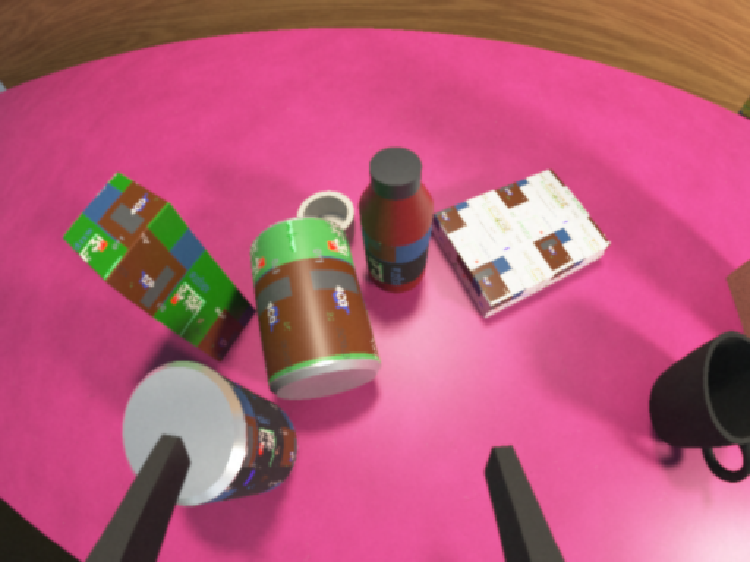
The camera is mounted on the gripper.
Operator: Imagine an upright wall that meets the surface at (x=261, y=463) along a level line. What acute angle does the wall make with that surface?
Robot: 0°
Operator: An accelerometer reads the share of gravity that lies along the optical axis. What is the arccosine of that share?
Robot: 26°
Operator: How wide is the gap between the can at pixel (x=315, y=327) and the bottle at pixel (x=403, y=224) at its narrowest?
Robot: 1.0 centimetres
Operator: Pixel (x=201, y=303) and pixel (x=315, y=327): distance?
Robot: 8.1 centimetres
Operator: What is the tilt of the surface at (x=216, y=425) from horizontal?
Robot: 0°
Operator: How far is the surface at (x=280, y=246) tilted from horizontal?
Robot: 12°
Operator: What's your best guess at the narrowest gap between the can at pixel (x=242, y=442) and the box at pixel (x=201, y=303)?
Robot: 3.3 centimetres
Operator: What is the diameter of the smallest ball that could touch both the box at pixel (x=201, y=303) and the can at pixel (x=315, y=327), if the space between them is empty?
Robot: 1.1 centimetres
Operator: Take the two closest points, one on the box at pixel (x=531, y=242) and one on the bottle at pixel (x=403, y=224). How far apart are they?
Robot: 1.8 centimetres
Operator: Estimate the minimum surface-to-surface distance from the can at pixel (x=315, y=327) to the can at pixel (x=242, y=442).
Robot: 0.7 centimetres
